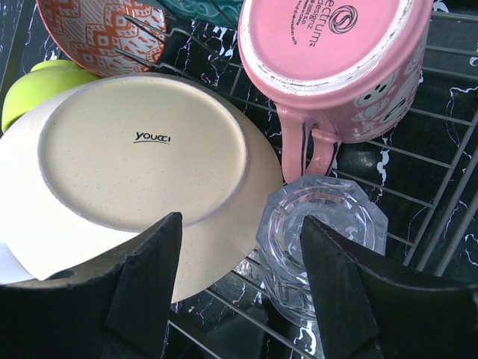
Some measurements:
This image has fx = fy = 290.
Query: Trimming one side off the image so that the rack located at <429, 250> stays in, which side goes, the right or left?
A. left
B. right
Result: A
Query: If the goal is to get the rack located at <429, 250> farther from the photo's vertical midline, should I tap its left or right side?
A. left
B. right
Result: A
